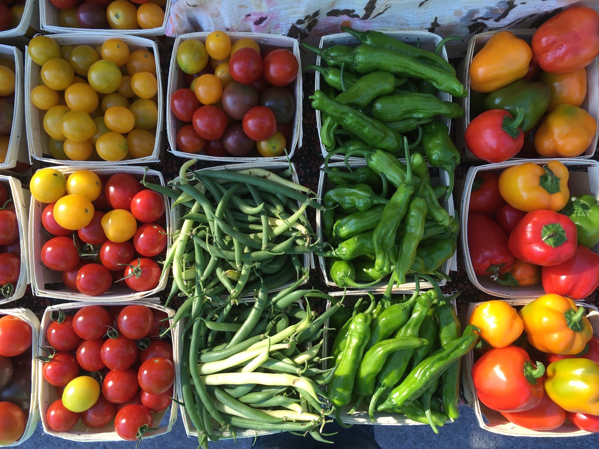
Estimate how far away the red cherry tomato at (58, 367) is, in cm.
51.4
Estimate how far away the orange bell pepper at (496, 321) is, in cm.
50.3
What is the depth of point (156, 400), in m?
0.519
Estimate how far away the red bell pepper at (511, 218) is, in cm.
53.8
